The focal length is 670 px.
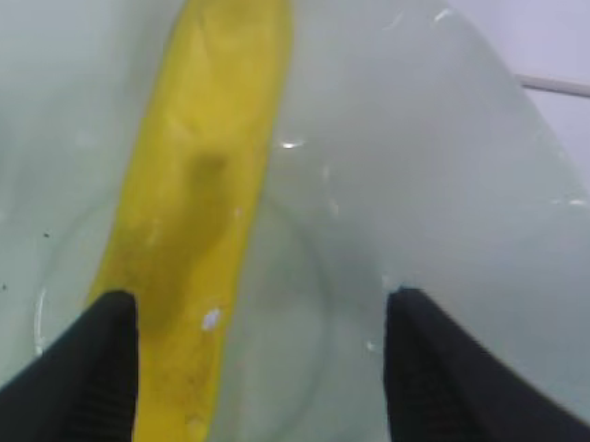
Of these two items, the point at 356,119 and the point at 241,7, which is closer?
the point at 241,7

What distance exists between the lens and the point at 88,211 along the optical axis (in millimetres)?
198

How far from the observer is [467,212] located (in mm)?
212

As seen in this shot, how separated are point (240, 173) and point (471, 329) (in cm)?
8.6

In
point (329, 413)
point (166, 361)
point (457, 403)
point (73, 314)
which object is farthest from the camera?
point (329, 413)

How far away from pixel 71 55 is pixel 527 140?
13.3 centimetres

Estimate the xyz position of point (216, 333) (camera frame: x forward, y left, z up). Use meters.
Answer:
(0.167, 0.019, -0.027)

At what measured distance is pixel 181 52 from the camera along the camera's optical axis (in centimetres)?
17.1

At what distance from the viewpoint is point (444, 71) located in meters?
0.204

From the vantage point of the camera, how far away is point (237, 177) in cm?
17.2

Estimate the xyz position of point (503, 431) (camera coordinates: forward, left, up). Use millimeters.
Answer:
(80, -23, -23)

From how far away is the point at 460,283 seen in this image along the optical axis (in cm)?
21.2

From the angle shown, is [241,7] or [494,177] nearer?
[241,7]

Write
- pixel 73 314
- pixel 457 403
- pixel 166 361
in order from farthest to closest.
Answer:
pixel 73 314
pixel 166 361
pixel 457 403

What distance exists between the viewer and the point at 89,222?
0.198 m

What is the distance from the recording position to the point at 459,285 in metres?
0.213

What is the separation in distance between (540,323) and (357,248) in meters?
0.058

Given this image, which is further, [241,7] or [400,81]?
[400,81]

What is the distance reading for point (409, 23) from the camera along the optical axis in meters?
0.201

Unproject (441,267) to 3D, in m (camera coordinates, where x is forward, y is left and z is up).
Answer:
(0.217, -0.046, -0.014)

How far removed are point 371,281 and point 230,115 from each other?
8.1 centimetres

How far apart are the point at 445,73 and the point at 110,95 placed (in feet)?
0.329

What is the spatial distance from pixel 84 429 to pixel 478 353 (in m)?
0.054
